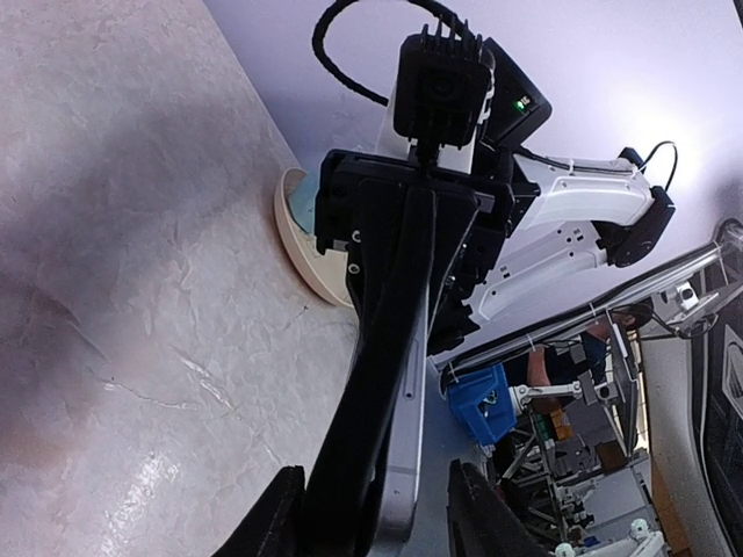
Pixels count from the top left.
Depth-wise, along the approach, the case near (x=377, y=348) lies in front of the fingers by 19 millimetres.
According to the wrist camera, the case near (x=377, y=348) sits relative to the claw's center line at 28 millimetres up.
